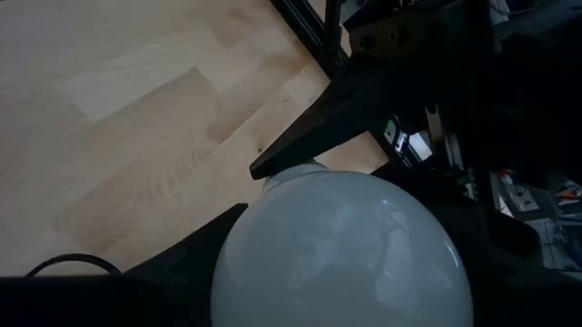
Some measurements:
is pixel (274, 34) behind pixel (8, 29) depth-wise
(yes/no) Yes
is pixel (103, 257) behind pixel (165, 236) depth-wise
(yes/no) No
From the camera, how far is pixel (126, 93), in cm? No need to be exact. 28
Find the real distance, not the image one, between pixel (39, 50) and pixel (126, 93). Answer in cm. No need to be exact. 7
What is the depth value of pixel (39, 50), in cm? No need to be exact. 24
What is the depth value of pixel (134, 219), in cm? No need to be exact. 25
